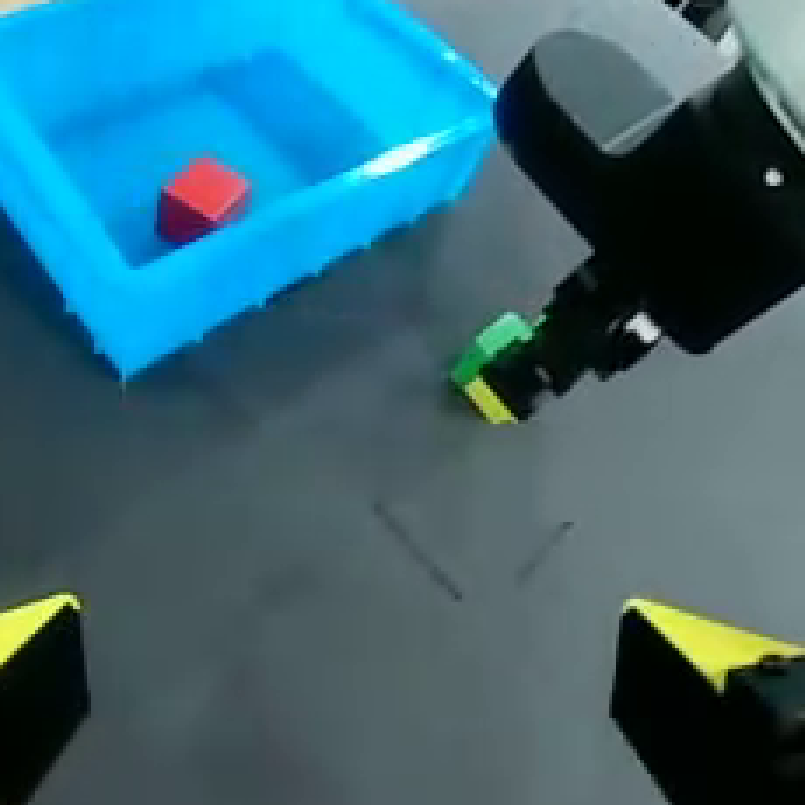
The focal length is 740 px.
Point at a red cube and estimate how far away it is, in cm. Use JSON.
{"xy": [204, 197], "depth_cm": 31.0}
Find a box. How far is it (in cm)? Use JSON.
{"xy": [215, 131], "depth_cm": 37.6}
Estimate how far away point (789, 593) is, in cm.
32.2
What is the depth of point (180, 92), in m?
0.385
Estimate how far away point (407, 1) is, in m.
0.526
